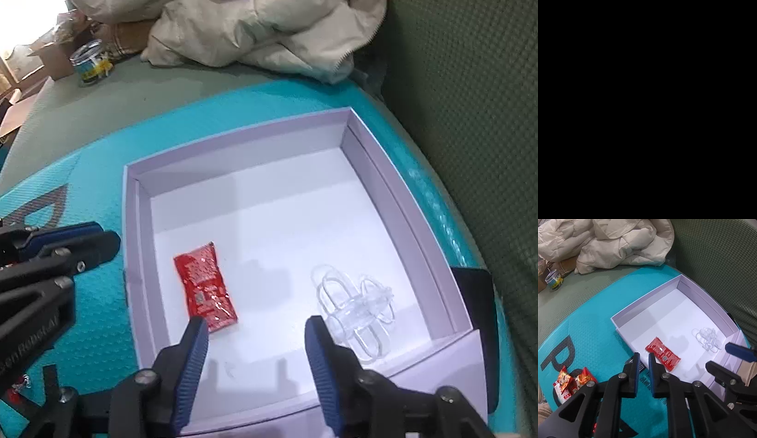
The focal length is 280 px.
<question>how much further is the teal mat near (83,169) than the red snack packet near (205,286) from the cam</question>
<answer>9.7cm</answer>
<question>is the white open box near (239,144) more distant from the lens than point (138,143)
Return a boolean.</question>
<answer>False</answer>
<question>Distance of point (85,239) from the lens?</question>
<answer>12.5cm</answer>
